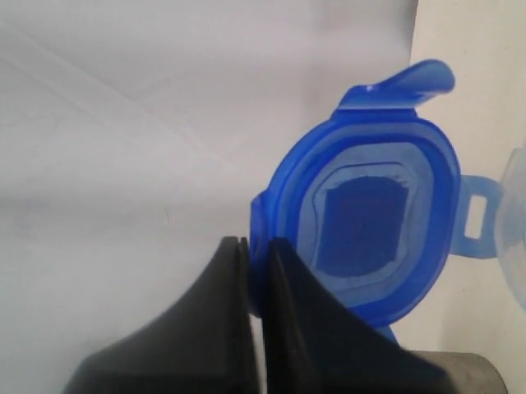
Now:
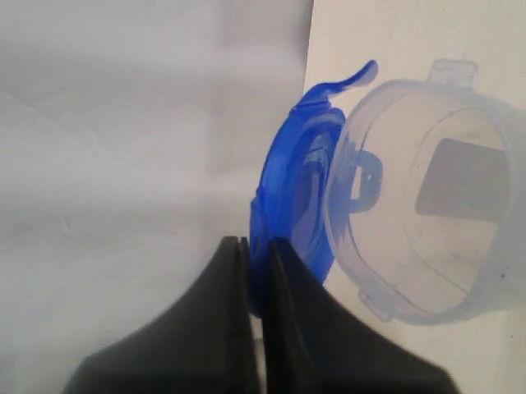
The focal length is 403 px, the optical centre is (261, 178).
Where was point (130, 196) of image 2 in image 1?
[224, 190]
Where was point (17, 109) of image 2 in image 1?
[122, 104]
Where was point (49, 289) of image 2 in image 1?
[149, 279]
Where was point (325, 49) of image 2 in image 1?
[437, 30]
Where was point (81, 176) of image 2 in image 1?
[179, 170]
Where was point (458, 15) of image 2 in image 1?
out of view
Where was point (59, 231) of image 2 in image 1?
[158, 223]
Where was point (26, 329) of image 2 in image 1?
[128, 316]
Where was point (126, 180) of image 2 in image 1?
[220, 174]
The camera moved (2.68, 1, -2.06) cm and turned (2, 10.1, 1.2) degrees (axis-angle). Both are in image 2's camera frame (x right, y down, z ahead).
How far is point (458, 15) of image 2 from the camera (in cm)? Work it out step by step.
Match in image 1: out of view, so can't triangulate
Estimated depth ~ 31.0 cm
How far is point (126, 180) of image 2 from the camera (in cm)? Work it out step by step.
Match in image 1: (220, 174)
Lens distortion: small
Corrected for the turn = (220, 174) rotated by (-2, -10.1, -1.2) degrees = (146, 190)
Shift in x = 146 - 126 = 20 px
Pixels from centre = 146 - 261 = -115 px
Depth = (focal length * move right - pixels from centre * move ahead) / shift = (403 * 2.68 - (-115) * (-2.06)) / 20 = (1080.04 - 236.9) / 20 = 843.14 / 20 = 42.2 cm
